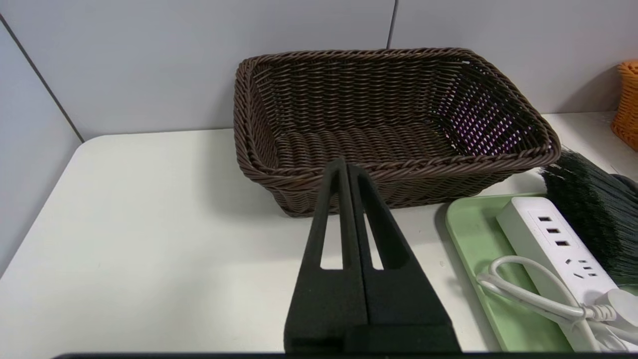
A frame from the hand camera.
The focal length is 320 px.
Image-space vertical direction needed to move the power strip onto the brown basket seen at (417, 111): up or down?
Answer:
up
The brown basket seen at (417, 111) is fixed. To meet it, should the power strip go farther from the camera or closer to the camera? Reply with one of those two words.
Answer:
farther
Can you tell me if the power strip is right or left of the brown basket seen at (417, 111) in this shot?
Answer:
right
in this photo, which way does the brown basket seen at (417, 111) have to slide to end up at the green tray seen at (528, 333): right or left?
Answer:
right
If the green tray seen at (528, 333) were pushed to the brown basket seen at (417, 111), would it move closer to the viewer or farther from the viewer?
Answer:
farther
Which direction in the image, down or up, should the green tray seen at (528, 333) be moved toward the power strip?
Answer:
up
